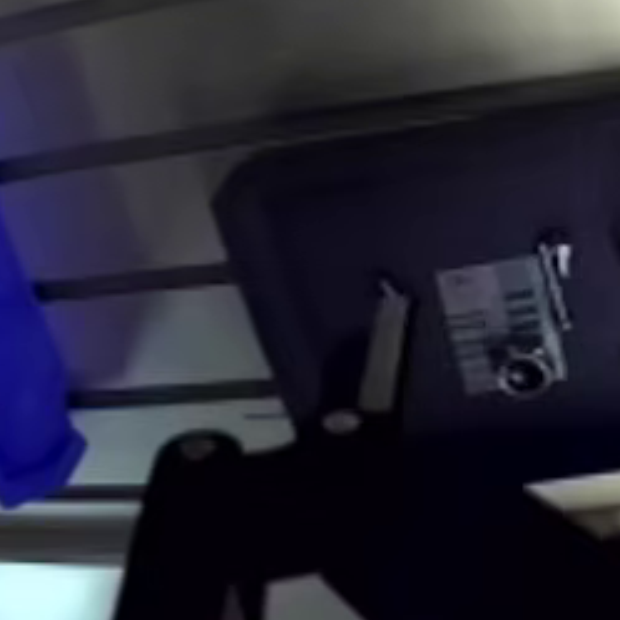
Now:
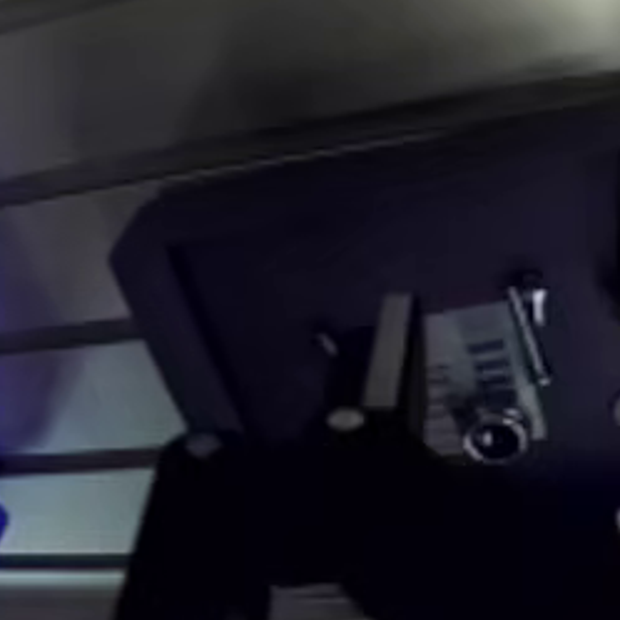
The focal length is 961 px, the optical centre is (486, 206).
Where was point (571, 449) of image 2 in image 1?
[586, 389]
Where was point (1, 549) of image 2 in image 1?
[75, 478]
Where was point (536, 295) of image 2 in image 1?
[562, 250]
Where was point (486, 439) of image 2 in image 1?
[517, 376]
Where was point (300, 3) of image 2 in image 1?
[378, 3]
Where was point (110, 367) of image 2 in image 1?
[194, 310]
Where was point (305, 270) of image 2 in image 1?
[370, 224]
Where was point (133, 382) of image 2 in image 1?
[216, 323]
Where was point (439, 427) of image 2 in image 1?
[474, 366]
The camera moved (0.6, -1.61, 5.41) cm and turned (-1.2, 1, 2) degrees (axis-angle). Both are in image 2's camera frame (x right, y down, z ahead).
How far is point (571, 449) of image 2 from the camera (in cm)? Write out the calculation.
In image 1: (586, 389)
Lens distortion: too large to triangulate
Depth: about 28.2 cm
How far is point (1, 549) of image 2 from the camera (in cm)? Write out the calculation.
In image 1: (75, 478)
Lens distortion: too large to triangulate
Depth: about 32.0 cm
